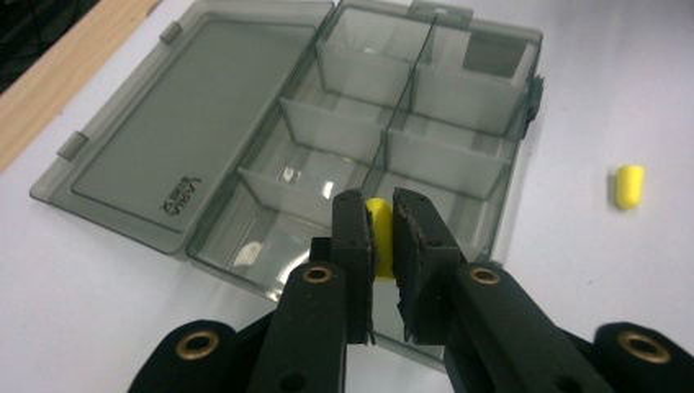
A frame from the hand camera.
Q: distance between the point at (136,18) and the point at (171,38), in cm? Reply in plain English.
The real-world distance between the point at (136,18) and the point at (171,38) is approximately 8.8cm.
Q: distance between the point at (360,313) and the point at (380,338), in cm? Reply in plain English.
The real-world distance between the point at (360,313) and the point at (380,338) is approximately 7.5cm.
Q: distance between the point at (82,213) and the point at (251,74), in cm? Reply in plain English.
The real-world distance between the point at (82,213) and the point at (251,74) is approximately 14.5cm.
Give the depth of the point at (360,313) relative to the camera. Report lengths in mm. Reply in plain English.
Along the camera's viewing axis, the point at (360,313) is 77mm out.
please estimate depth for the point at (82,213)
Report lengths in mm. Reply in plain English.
The point at (82,213) lies at roughly 220mm from the camera.
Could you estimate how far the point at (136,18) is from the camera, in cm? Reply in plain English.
Seen from the camera, the point at (136,18) lies at a depth of 33.6cm.
